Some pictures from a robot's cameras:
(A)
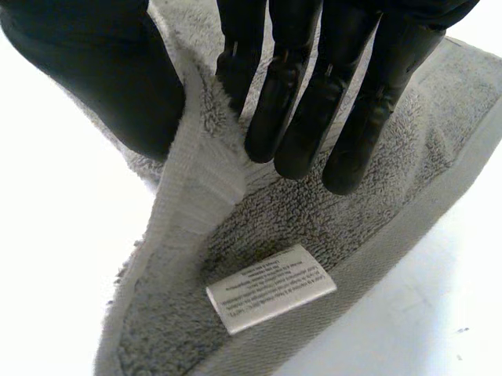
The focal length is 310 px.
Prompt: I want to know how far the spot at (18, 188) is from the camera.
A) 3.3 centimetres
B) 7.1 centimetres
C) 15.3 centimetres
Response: C

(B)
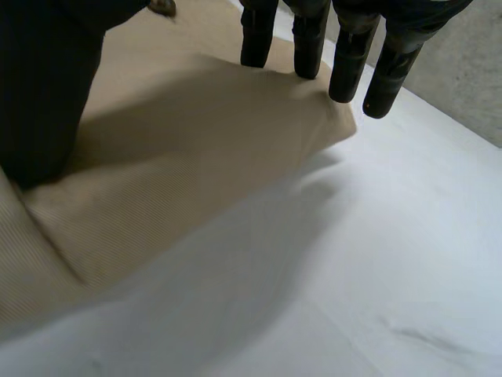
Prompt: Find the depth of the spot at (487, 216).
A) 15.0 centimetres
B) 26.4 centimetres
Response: B

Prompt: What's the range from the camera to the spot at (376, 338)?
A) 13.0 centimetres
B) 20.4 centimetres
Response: A

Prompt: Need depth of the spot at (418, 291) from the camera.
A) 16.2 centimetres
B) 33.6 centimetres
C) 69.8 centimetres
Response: A

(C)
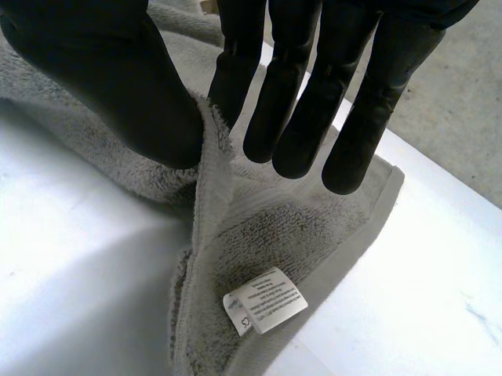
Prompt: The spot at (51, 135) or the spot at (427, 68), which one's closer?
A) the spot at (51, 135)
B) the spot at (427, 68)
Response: A

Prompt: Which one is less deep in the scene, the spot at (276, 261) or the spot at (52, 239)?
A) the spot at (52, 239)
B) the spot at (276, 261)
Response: A

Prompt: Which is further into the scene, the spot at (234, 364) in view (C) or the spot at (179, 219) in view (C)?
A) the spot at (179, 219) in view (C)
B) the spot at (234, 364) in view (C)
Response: A

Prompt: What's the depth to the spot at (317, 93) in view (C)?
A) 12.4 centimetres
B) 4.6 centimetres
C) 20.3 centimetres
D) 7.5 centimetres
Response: A

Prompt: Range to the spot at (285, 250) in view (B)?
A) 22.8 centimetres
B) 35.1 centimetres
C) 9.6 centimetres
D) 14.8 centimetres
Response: D

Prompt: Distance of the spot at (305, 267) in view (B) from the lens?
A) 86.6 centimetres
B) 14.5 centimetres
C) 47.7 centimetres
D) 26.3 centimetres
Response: B

